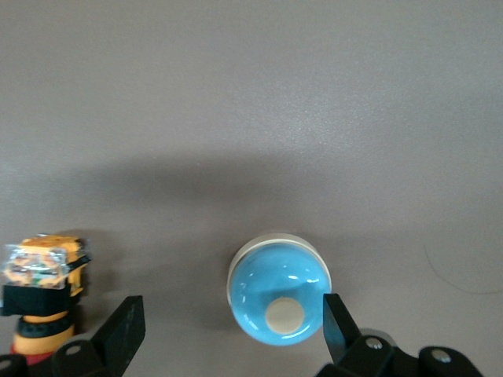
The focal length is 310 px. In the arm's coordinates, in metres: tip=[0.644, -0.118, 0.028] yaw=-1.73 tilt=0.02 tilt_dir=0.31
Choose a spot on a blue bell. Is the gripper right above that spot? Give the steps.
Blue bell: at (280, 299)
Going straight down, the gripper lands at: (233, 297)
Offset right in the image ≈ 0.025 m
Offset up in the image ≈ 0.002 m
Image right, in the arm's axes = (cos(yaw), sin(yaw)) = (cos(-1.73), sin(-1.73)) = (-0.159, -0.987)
Image up, in the arm's axes = (-sin(yaw), cos(yaw)) = (0.987, -0.159)
Move = offset right · image right + offset up · image up = 0.025 · (-0.159, -0.987) + 0.002 · (0.987, -0.159) = (-0.002, -0.025) m
Target = tip + move = (0.644, -0.118) + (-0.002, -0.025) = (0.642, -0.143) m
Distance to move = √((-0.002)² + (-0.025)²) = 0.025 m
Lined up (within 0.02 m)? 0.025 ≥ 0.02, so no
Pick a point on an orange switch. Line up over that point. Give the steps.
Orange switch: at (44, 287)
Going straight down, the gripper lands at: (233, 297)
Offset right in the image ≈ -0.106 m
Offset up in the image ≈ 0.005 m
Image right, in the arm's axes = (cos(yaw), sin(yaw)) = (cos(-1.73), sin(-1.73)) = (-0.159, -0.987)
Image up, in the arm's axes = (-sin(yaw), cos(yaw)) = (0.987, -0.159)
Move = offset right · image right + offset up · image up = -0.106 · (-0.159, -0.987) + 0.005 · (0.987, -0.159) = (0.022, 0.104) m
Target = tip + move = (0.644, -0.118) + (0.022, 0.104) = (0.666, -0.014) m
Distance to move = √(0.022² + 0.104²) = 0.106 m
Lined up before moving (within 0.02 m)? 0.106 ≥ 0.02, so no
